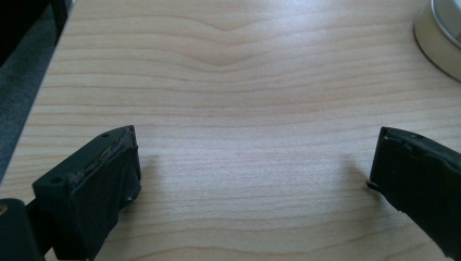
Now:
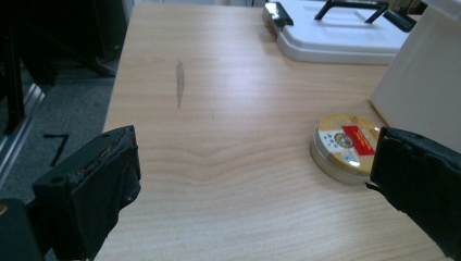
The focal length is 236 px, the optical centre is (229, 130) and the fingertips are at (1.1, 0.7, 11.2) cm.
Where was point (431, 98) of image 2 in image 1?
out of view
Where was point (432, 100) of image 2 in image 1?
out of view
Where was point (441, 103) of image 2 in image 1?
out of view
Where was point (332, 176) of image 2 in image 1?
[451, 76]
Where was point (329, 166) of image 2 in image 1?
[457, 52]
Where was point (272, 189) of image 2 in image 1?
[335, 88]
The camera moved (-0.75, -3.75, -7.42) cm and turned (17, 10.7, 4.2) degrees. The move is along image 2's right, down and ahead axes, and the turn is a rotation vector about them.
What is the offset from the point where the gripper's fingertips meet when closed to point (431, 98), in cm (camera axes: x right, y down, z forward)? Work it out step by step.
Same point in image 1: out of view, so can't triangulate
Estimated depth ≈ 21.4 cm
Right of the camera ≈ 18.5 cm
Down from the camera ≈ -2.9 cm
From the fingertips = (right, down, depth) - fingertips = (18.5, -2.9, 21.4) - (1.1, 0.7, 11.2) = (17.4, -3.6, 10.2) cm
Between the fingers? no
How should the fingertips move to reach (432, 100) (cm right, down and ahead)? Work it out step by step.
Same point in image 1: out of view, so can't triangulate
Estimated depth ≈ 21.3 cm
Right of the camera ≈ 18.5 cm
Down from the camera ≈ -2.7 cm
From the fingertips = (right, down, depth) - fingertips = (18.5, -2.7, 21.3) - (1.1, 0.7, 11.2) = (17.4, -3.4, 10.1) cm
Between the fingers? no
